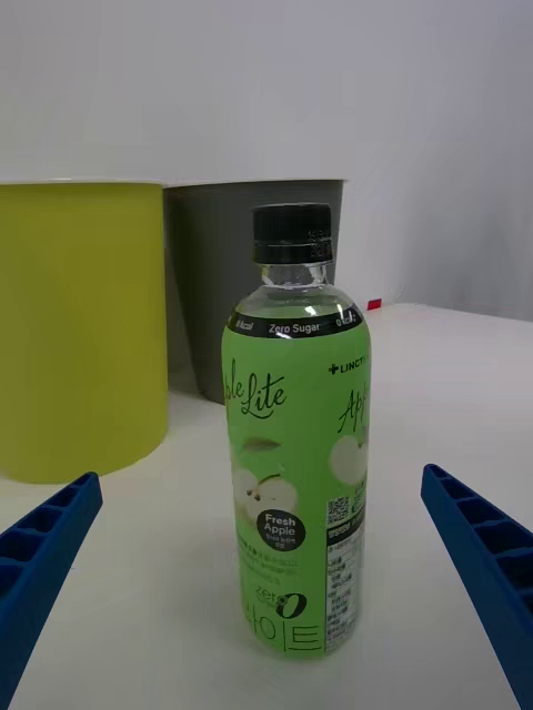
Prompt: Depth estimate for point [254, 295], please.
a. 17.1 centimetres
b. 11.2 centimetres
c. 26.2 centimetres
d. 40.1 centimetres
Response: a

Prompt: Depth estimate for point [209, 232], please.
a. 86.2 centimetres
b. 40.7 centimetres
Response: b

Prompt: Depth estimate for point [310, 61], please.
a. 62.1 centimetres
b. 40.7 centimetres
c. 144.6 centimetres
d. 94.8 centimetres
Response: a

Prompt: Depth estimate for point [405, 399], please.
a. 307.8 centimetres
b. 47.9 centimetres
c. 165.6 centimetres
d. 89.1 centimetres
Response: b

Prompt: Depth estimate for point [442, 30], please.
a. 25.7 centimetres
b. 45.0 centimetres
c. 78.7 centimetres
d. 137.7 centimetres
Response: c

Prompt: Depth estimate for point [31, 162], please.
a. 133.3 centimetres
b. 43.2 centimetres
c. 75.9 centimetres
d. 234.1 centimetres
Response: b

